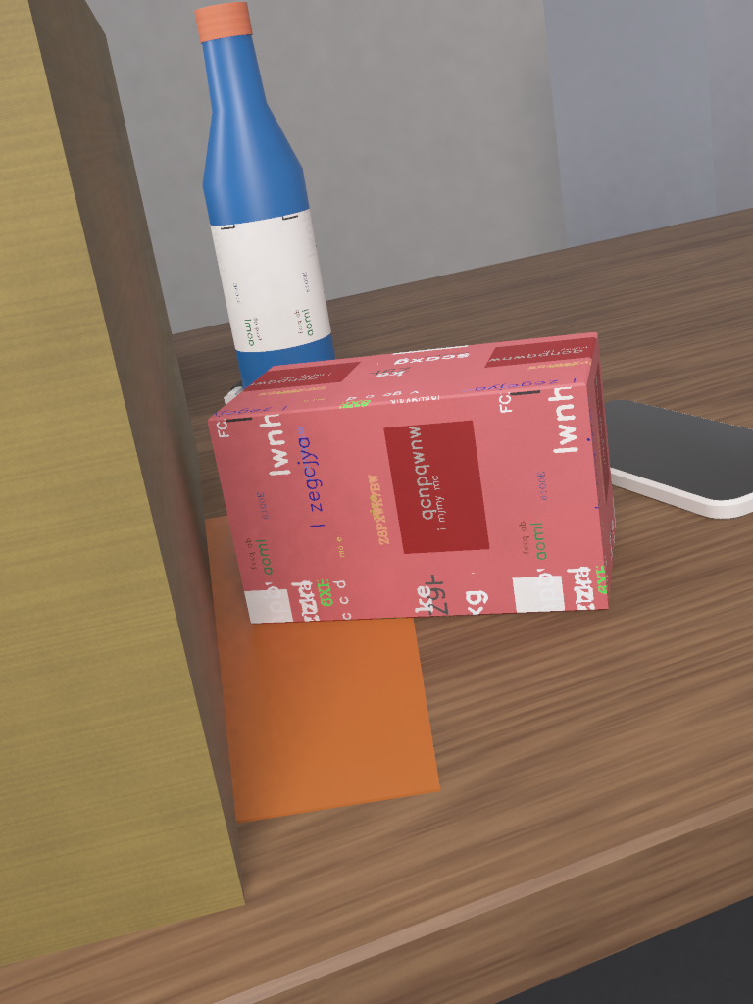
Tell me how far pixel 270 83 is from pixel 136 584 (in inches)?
143.34

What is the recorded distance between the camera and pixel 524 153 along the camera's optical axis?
3338 mm

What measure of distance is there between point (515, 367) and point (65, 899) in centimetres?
21.7

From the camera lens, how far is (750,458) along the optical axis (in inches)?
18.14

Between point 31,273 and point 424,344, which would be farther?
point 424,344

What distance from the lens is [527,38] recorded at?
10.546 ft

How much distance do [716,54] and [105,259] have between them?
1.598 meters

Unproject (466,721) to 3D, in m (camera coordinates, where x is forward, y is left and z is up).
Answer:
(0.321, -0.026, -0.062)

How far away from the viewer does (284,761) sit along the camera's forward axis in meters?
0.315

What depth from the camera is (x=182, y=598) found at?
0.268 metres

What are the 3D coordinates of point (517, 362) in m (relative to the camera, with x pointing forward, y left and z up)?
(0.383, -0.048, 0.047)

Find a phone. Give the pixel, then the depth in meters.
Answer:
(680, 459), 0.473 meters

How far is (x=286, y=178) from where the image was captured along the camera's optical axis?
64.4cm

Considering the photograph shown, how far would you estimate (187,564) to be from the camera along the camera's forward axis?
316mm

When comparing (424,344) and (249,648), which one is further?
(424,344)

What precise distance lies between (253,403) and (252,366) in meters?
0.297

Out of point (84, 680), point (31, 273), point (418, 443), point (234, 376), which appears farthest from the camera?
point (234, 376)

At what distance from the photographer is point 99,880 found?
0.827 ft
